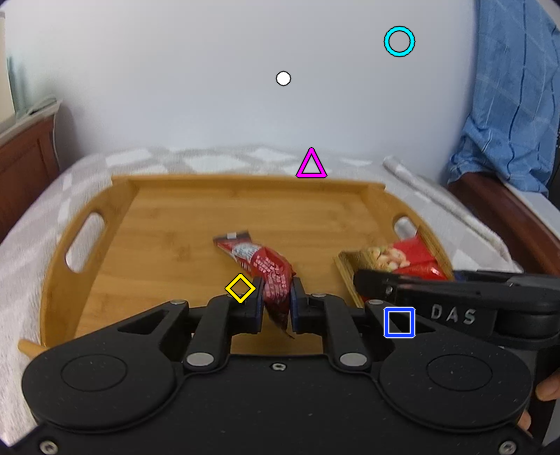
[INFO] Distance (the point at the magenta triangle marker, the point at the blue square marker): 42.9 cm.
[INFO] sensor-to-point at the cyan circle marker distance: 40.4 cm.
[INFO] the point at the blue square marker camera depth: 8.3 cm.
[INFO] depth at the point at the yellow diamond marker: 20.8 cm.
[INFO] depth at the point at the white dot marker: 45.7 cm.
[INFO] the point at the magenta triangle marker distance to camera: 48.5 cm.
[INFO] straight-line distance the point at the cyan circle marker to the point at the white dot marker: 26.7 cm.
